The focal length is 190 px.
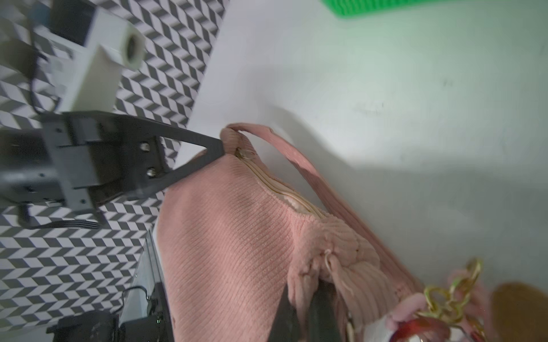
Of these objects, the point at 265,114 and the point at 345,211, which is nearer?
the point at 345,211

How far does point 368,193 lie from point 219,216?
128mm

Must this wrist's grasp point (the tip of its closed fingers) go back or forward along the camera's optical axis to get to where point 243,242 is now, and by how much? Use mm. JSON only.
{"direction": "forward", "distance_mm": 50}

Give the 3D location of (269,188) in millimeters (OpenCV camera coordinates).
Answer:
(-12, 10, 172)

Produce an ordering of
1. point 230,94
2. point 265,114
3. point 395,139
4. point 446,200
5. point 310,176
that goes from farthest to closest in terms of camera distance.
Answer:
point 230,94 > point 265,114 > point 310,176 > point 395,139 > point 446,200

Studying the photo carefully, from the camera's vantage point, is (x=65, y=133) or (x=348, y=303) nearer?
(x=348, y=303)

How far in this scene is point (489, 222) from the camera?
0.109 meters

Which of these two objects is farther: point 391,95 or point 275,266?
point 391,95

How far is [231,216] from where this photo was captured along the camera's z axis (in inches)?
6.35

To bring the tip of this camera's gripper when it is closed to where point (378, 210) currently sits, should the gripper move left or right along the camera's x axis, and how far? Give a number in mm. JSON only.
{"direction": "right", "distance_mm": 69}

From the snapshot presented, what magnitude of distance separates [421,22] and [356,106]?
0.075 meters

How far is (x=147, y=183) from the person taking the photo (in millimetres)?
156

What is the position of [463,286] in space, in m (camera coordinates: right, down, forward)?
(0.096, 0.055, 0.102)

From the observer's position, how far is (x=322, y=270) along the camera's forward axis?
74 millimetres

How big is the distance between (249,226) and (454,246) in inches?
5.33

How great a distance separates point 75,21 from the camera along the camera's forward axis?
142 mm

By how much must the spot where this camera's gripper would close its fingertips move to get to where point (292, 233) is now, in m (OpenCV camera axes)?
(0.002, -0.014, 0.040)

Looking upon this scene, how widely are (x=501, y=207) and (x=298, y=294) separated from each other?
4.93 inches

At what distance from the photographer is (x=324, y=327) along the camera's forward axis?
6.0cm

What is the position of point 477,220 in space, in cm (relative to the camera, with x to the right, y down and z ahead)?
(11.4, 2.4, 11.2)

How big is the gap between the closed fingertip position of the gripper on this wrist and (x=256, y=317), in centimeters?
4.4

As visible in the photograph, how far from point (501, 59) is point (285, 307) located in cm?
18.3

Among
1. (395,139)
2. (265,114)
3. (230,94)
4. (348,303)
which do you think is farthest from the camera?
(230,94)

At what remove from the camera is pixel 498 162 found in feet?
0.364

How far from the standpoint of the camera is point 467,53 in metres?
0.131

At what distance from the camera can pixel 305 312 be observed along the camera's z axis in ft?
0.224

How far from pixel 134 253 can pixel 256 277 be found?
633mm
